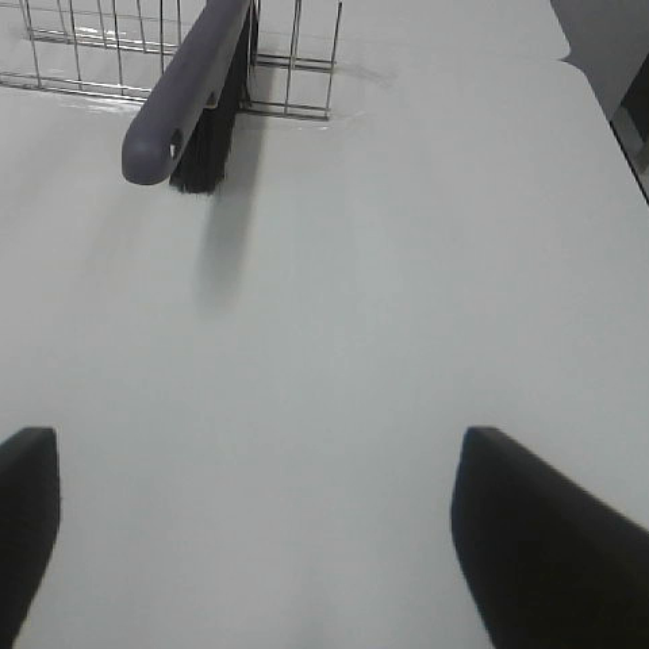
Can you tell me how I should move the hand, sideways, vertically and forward or back, to get to the brush handle at <191, 84> (centimetres)?
left: 3.3 centimetres, up: 4.9 centimetres, forward: 32.3 centimetres
